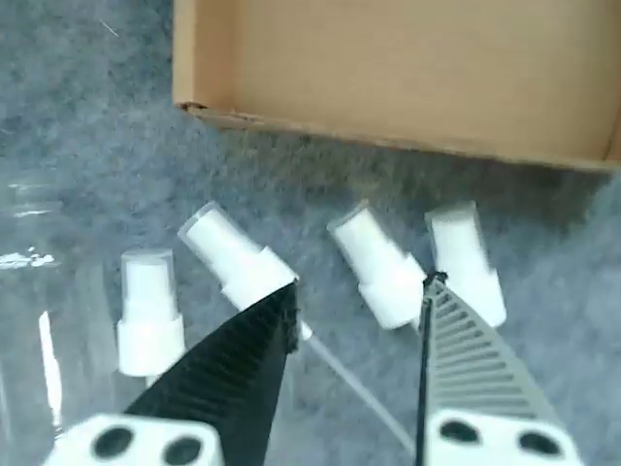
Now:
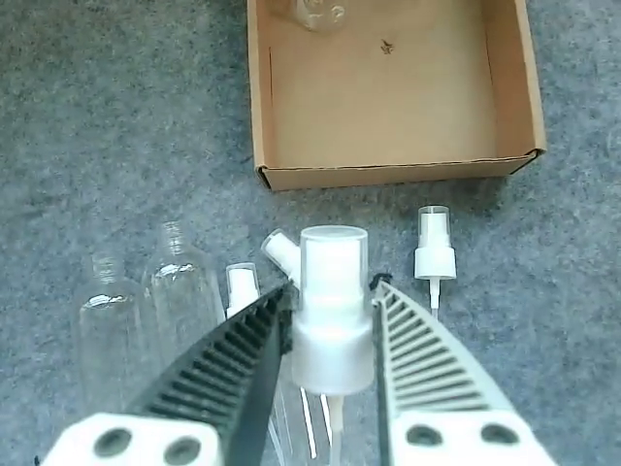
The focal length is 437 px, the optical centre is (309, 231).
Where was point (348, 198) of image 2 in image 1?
[347, 162]
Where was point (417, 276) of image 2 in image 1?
hidden
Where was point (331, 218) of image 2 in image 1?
[312, 191]
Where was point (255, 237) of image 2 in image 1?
[182, 201]
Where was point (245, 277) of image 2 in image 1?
[154, 276]
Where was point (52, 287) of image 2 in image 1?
out of view
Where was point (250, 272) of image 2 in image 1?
[164, 267]
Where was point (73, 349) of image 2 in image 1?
out of view
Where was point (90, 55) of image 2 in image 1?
out of view
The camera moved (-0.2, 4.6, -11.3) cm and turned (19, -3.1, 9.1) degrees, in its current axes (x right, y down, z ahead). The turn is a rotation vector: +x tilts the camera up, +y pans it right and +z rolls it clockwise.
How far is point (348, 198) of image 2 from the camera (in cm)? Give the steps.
Match in image 1: (347, 162)
Lens distortion: small
Without the rotation = (347, 162) rotated by (-19, 3.1, -9.1) degrees = (371, 301)
Parallax in y = 301 - 198 = 103 px
Pixels from centre = 301 - 231 = 70 px
Depth = (focal length × move down - pixels from centre × move ahead) / parallax = (437 × 4.6 - 70 × (-11.3)) / 103 = (2010.2 - (-791)) / 103 = 2801.2 / 103 = 27.2 cm
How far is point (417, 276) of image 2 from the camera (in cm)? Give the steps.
Match in image 1: hidden, so can't triangulate
Depth ≈ 24.9 cm
